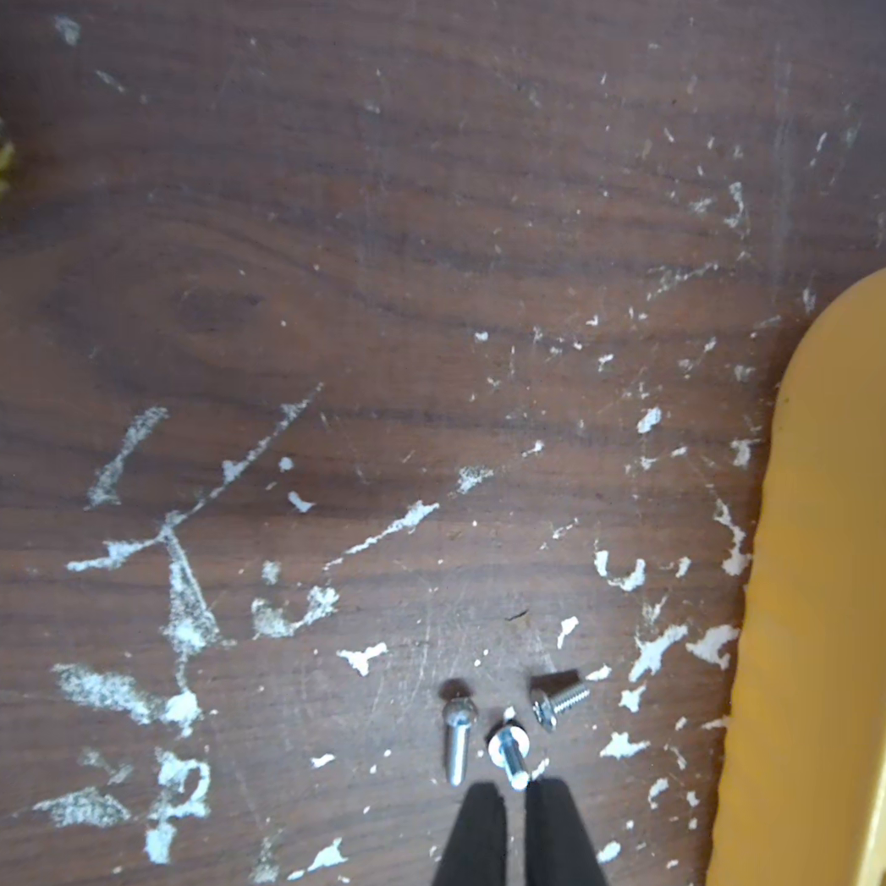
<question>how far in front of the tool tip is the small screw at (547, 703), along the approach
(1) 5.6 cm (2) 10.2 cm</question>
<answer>1</answer>
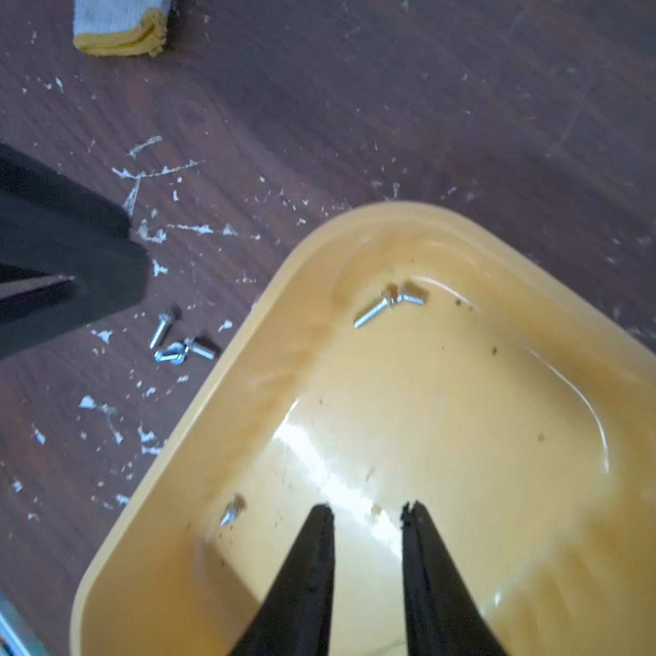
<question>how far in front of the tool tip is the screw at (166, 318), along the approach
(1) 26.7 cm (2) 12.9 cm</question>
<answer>2</answer>
